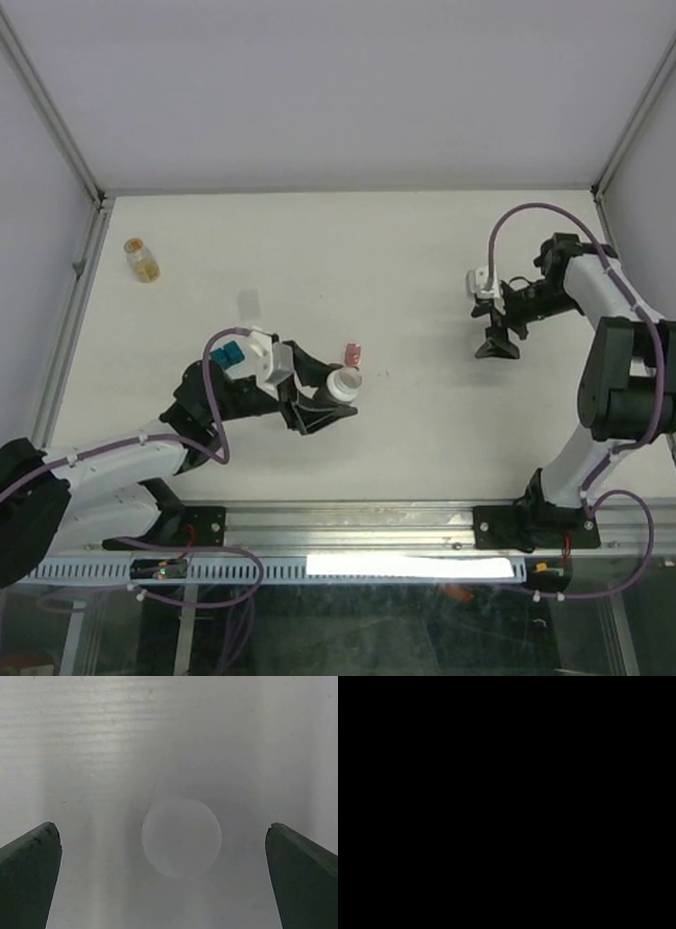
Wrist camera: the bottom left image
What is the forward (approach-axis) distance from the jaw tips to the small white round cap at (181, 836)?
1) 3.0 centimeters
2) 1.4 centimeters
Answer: 1) 3.0 centimeters
